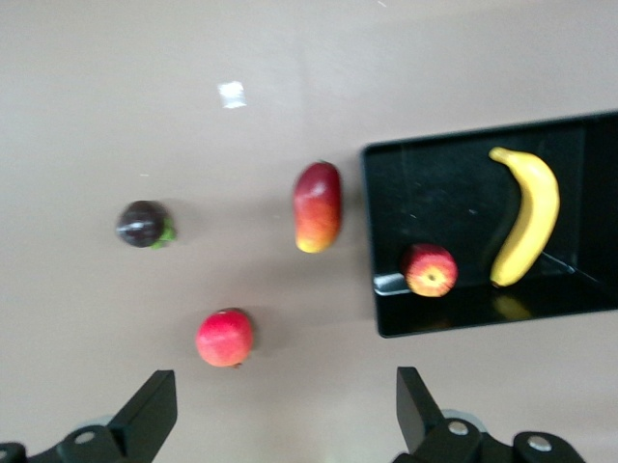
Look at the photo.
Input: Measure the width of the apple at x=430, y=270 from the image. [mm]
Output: approximately 71 millimetres
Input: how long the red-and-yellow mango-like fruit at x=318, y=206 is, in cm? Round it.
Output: approximately 12 centimetres
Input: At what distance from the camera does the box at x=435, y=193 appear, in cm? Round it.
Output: approximately 52 centimetres
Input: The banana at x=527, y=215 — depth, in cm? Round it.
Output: approximately 50 centimetres
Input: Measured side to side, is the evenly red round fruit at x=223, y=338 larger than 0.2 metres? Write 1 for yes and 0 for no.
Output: 0
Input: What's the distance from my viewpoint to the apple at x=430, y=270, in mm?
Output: approximately 487 millimetres
